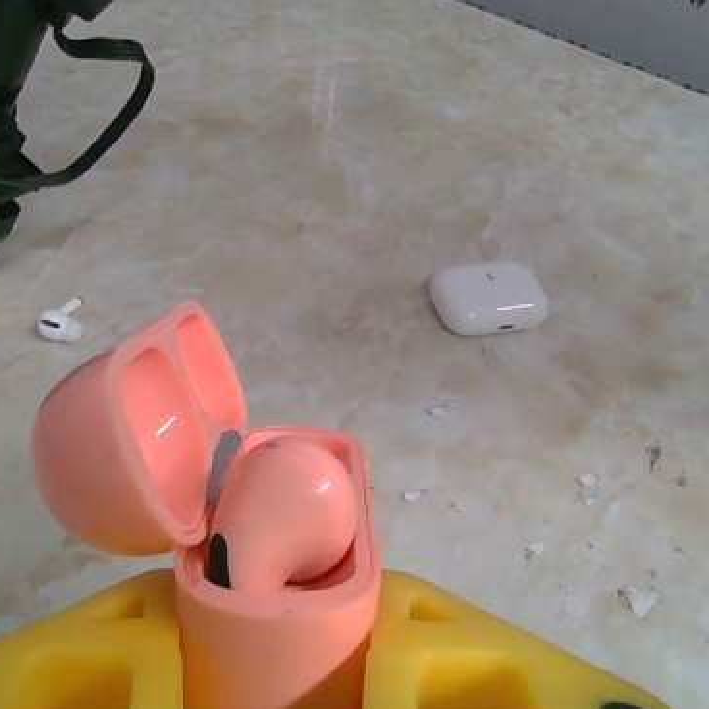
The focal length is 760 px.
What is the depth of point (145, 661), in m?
0.067
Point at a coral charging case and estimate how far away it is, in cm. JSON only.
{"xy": [130, 430], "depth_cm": 7.4}
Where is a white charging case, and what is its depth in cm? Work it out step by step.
Pixel: (480, 297)
Opposite edges: (433, 305), (542, 292)
Apparent size = √((542 - 433)² + (305 - 292)²) = 110 px
Actual size ≈ 5.8 cm
Distance from the camera = focal length × actual size / apparent size = 760 × 5.8 / 110 = 40.1 cm
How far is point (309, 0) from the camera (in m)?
0.709
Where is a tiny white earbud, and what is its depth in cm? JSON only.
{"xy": [56, 326], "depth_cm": 38.0}
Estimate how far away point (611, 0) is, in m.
0.701
